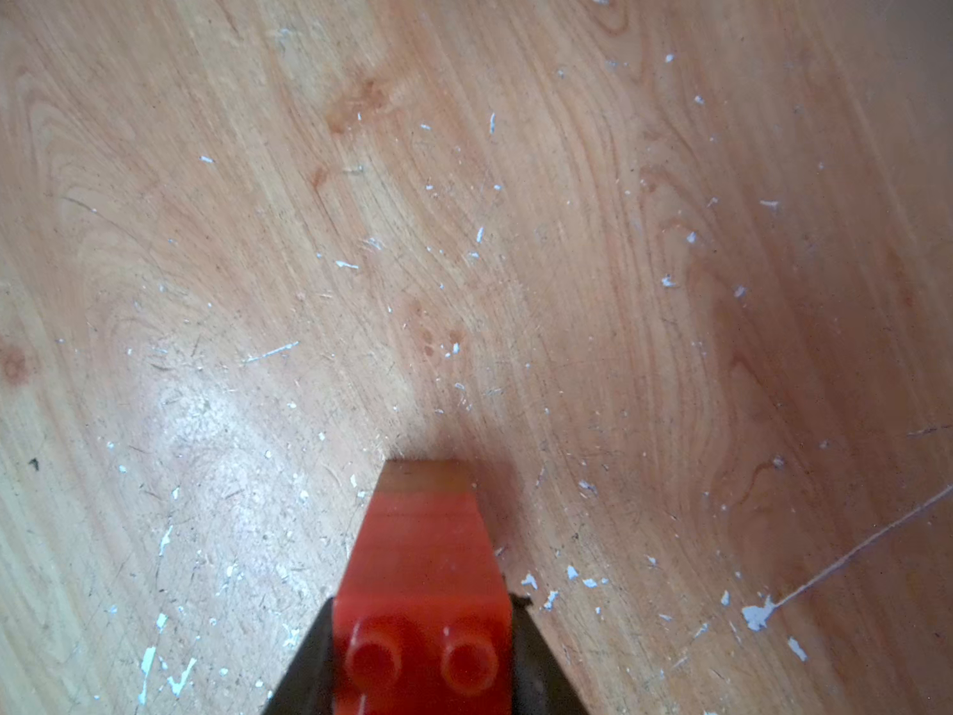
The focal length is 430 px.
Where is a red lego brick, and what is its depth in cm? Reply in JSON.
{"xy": [419, 607], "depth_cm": 6.9}
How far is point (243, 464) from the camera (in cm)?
17.8
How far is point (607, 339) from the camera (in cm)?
17.0
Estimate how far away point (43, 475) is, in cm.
18.2
